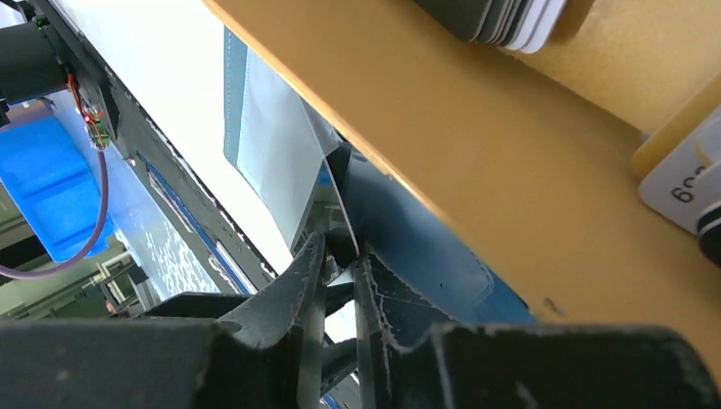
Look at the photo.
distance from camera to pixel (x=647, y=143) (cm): 6.4
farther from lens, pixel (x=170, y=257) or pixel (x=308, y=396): pixel (x=170, y=257)
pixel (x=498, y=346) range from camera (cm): 3.4
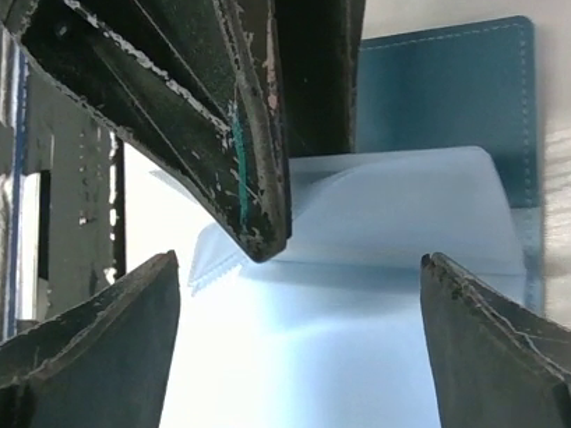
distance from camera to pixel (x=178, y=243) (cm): 24.4
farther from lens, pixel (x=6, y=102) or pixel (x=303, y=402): pixel (x=6, y=102)
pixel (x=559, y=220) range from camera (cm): 17.7
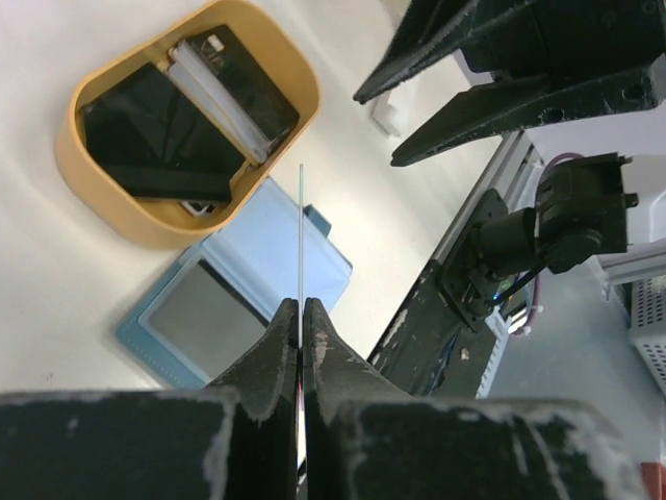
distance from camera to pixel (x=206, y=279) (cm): 26.7
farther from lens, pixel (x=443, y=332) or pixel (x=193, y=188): pixel (x=443, y=332)
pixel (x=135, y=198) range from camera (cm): 24.5
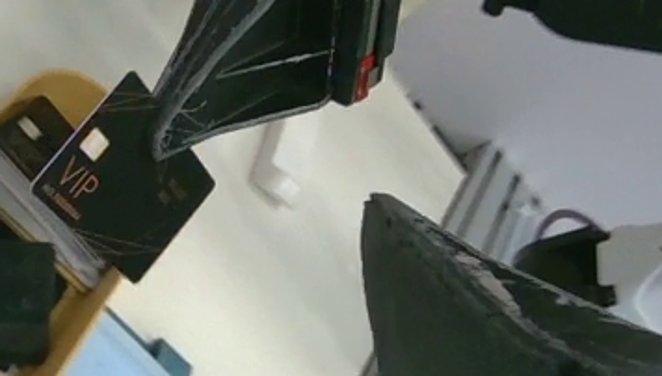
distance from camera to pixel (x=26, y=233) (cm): 38.0
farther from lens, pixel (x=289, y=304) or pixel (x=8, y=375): pixel (x=289, y=304)
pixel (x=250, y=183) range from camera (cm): 54.6
